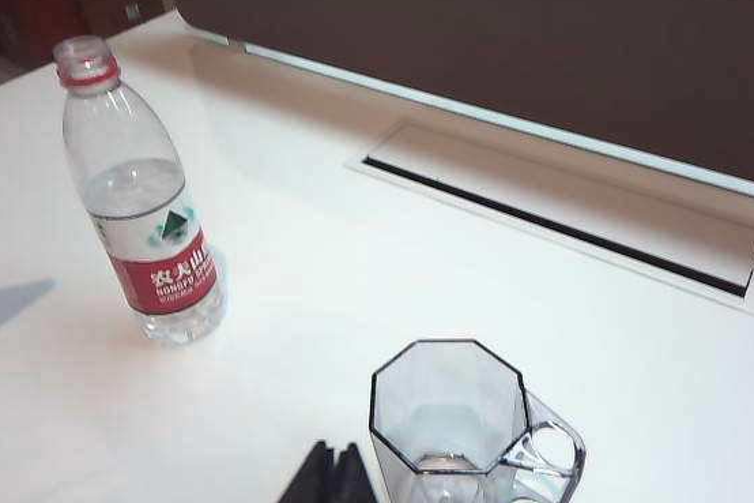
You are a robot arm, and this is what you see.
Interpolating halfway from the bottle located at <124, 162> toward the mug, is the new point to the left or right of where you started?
right
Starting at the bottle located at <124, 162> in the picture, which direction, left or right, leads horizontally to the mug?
right
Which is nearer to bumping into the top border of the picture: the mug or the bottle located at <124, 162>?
the bottle
